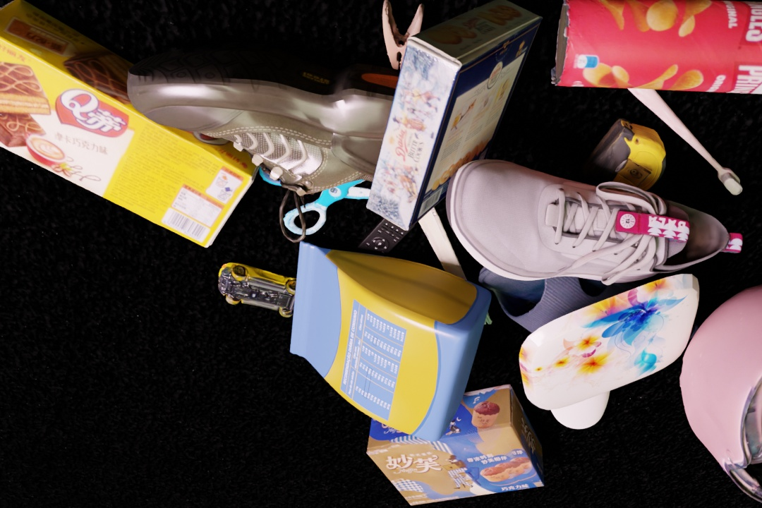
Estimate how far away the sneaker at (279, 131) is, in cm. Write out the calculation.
Edges: (127, 91), (386, 129)
Real span across the line of sight ~ 22.4 cm
Apparent span = sqrt((386 - 127)**2 + (129 - 91)**2) = 262 px
Focal length ~ 650 px
Depth = focal length * real span / apparent span = 650 * 22.4 / 262 = 55.6 cm
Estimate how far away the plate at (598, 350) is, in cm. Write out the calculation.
Edges: (521, 378), (697, 310)
Real span across the line of sight ~ 18.9 cm
Apparent span = sqrt((697 - 521)**2 + (378 - 310)**2) = 189 px
Depth = focal length * real span / apparent span = 650 * 18.9 / 189 = 65.0 cm
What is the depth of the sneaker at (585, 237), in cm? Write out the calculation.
Edges: (445, 196), (725, 249)
Real span across the line of sight ~ 23.9 cm
Apparent span = sqrt((725 - 445)**2 + (249 - 196)**2) = 285 px
Depth = focal length * real span / apparent span = 650 * 23.9 / 285 = 54.5 cm
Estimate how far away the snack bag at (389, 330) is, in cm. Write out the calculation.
Edges: (292, 311), (473, 364)
Real span across the line of sight ~ 20.1 cm
Apparent span = sqrt((473 - 292)**2 + (364 - 311)**2) = 189 px
Depth = focal length * real span / apparent span = 650 * 20.1 / 189 = 69.1 cm
